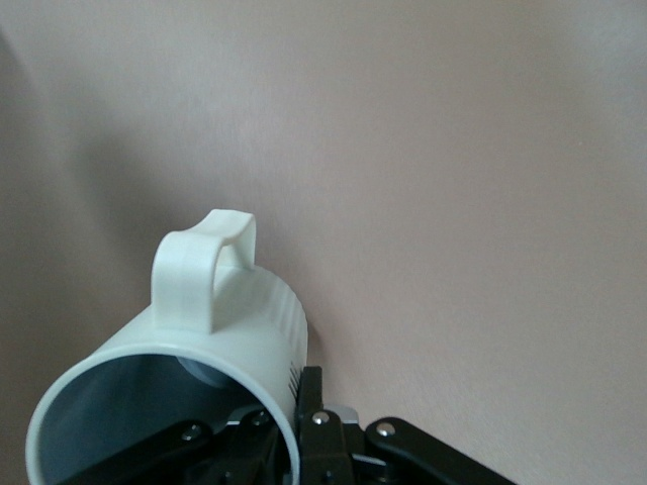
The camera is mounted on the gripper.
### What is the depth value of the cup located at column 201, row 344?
That's 11.9 centimetres.

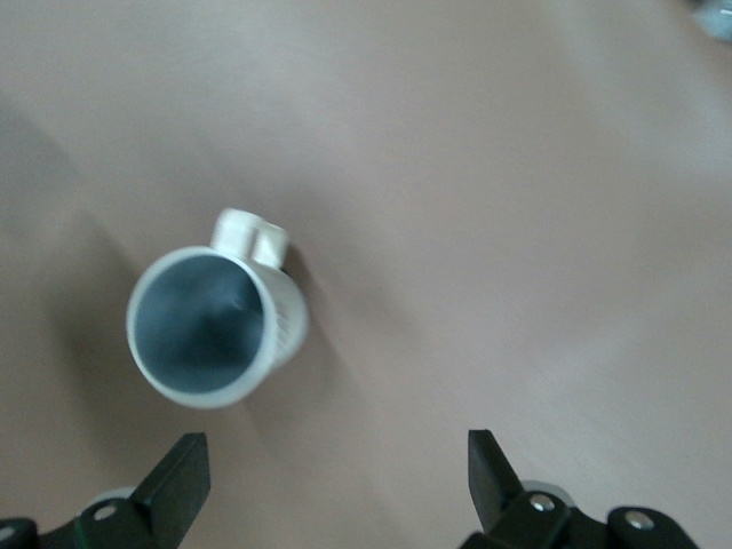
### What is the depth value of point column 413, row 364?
That's 31.8 centimetres.

